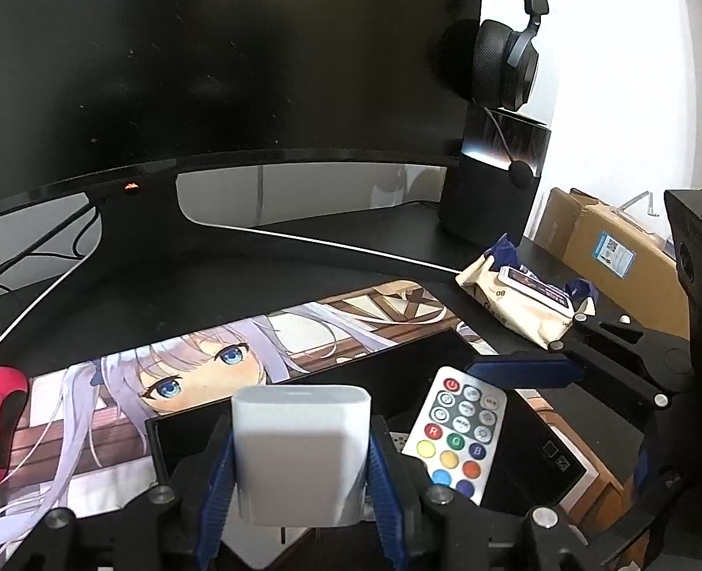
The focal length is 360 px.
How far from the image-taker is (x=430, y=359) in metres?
0.214

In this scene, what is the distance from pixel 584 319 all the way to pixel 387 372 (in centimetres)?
12.0

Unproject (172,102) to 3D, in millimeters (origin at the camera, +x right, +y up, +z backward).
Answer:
(-105, 118, -184)

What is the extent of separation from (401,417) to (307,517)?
0.148 meters

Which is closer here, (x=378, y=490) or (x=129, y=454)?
(x=378, y=490)

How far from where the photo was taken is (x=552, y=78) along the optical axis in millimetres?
446

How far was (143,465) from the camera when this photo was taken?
17.2cm

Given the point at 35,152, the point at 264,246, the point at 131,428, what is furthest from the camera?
the point at 264,246

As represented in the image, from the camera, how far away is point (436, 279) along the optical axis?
399mm

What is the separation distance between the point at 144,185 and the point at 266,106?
0.318 feet

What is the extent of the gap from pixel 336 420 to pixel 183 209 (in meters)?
0.383

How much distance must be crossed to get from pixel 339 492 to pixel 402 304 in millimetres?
264

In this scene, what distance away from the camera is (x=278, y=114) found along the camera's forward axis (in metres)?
0.230

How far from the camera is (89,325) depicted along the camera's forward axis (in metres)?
0.262

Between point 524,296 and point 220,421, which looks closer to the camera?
point 220,421

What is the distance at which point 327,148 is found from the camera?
26.6cm

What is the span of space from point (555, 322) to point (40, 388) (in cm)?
47.5

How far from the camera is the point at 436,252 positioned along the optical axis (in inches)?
18.09

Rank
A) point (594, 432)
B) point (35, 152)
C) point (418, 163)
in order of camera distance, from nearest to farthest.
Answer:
point (35, 152) → point (594, 432) → point (418, 163)

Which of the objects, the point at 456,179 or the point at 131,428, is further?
the point at 456,179

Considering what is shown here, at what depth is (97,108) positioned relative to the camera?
0.158 meters

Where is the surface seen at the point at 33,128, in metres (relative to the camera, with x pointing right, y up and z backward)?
(-0.179, 0.103, -0.136)

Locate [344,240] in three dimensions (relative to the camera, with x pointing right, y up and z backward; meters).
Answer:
(-0.007, 0.057, -0.455)
